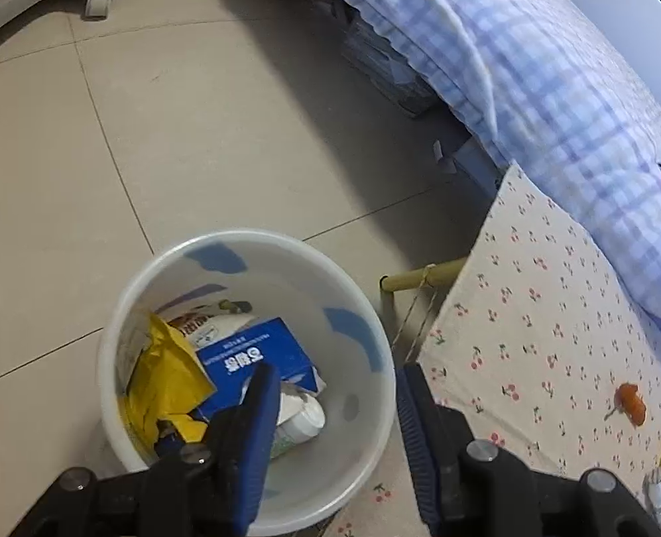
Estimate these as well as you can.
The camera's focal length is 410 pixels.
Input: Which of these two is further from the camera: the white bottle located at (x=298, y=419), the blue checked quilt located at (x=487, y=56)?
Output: blue checked quilt
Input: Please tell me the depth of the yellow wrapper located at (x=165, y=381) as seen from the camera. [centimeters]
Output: 24.8
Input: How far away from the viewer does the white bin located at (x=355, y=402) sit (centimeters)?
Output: 27.8
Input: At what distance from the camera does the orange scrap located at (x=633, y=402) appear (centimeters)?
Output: 34.2
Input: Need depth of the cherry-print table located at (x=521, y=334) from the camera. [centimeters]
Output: 32.3
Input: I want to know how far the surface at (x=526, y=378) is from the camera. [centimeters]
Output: 29.9
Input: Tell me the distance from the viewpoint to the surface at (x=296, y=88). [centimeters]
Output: 81.0
